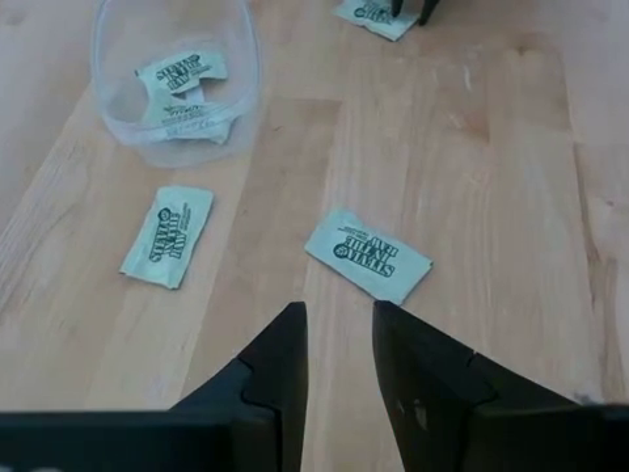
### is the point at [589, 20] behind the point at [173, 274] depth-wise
yes

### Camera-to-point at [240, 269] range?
The camera is 0.225 m from the point at [240, 269].

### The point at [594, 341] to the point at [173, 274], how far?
approx 0.207 m

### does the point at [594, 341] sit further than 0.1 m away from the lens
yes

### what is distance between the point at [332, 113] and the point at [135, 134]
Looks like 0.129 m.

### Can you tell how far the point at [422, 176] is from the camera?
0.247 m from the camera.

